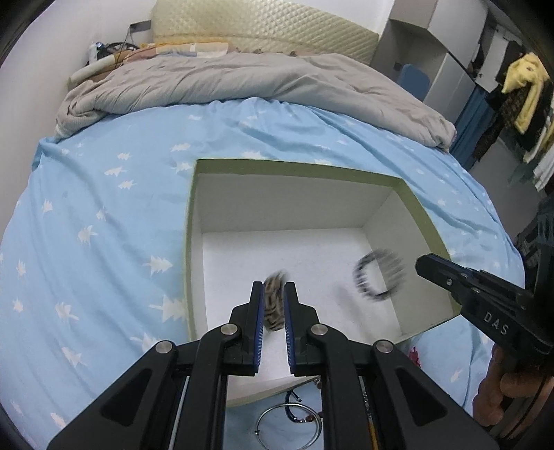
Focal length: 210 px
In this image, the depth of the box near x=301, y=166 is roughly 195 millimeters.
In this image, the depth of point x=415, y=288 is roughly 213 millimeters.
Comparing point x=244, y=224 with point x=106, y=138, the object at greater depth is point x=106, y=138.
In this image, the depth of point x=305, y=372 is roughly 65 millimeters.
